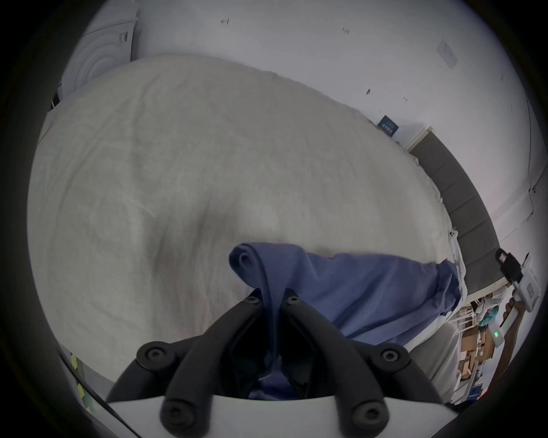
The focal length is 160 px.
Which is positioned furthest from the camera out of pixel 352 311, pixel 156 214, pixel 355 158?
pixel 355 158

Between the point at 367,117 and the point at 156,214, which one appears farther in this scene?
the point at 367,117

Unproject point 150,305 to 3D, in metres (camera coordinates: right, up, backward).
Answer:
(-0.105, -0.073, -0.097)

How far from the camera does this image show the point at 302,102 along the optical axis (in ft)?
1.390

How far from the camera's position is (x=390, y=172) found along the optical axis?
1.408 ft

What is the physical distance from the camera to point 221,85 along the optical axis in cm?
30.9

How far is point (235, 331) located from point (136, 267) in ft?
0.375

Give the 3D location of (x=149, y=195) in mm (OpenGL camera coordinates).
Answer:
(-133, 25, -137)

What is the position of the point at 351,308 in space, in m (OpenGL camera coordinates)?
(0.093, -0.108, -0.163)

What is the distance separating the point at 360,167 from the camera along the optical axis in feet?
1.100

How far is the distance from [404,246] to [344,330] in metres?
0.253

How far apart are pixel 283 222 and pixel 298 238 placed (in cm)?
2.5

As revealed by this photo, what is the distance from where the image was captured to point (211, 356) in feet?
0.143

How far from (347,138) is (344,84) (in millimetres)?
732

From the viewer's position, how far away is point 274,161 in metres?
0.229

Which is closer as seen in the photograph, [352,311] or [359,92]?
[352,311]

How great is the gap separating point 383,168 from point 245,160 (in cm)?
42.9

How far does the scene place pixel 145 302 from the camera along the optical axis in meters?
0.096

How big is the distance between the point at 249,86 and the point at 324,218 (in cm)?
42.6

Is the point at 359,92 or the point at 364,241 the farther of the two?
the point at 359,92

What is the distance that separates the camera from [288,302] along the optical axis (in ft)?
0.282

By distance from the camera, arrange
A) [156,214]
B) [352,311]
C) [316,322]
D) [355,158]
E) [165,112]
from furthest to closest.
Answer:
1. [355,158]
2. [165,112]
3. [352,311]
4. [156,214]
5. [316,322]

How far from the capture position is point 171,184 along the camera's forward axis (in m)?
0.152
